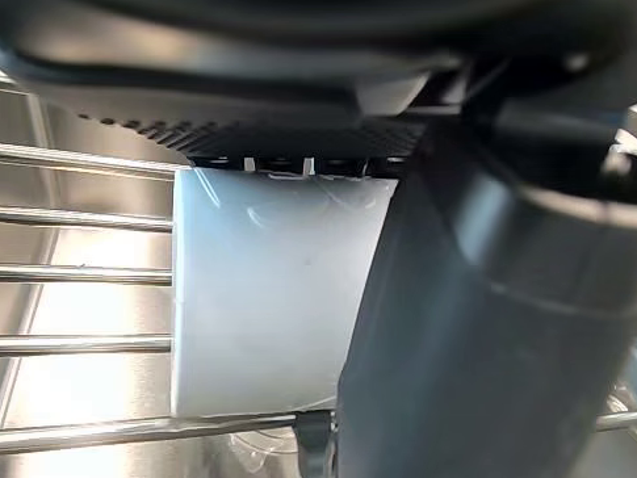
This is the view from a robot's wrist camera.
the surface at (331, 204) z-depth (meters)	0.095
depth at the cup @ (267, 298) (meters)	0.091
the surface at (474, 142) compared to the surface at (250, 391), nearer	surface at (474, 142)
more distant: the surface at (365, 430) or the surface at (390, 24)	surface at (365, 430)
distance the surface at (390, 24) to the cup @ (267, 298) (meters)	0.063
